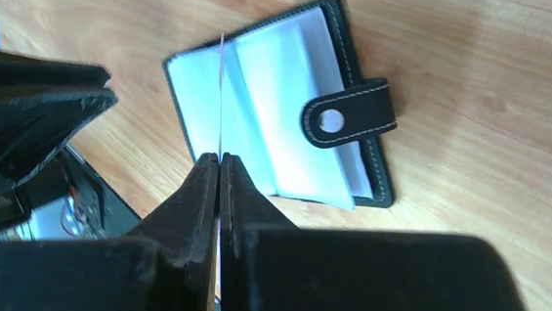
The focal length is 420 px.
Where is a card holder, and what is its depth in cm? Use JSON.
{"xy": [307, 114], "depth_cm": 17.6}
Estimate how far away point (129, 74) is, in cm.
37.0
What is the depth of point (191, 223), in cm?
8.4
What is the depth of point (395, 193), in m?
0.198
